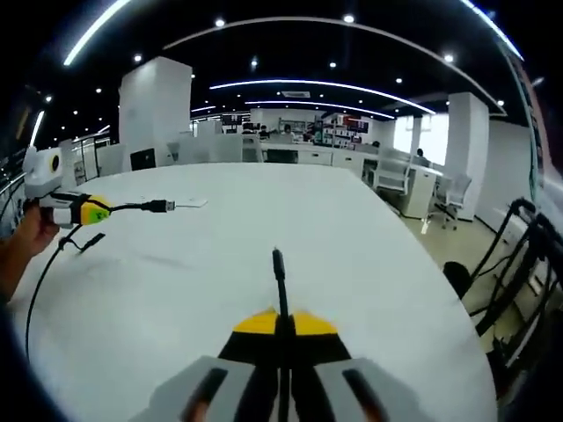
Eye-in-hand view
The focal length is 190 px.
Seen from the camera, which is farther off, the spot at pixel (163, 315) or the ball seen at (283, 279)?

I can't find the ball in this picture.

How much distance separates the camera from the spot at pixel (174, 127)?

2.433 m

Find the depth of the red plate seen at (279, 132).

I can't see the red plate here.

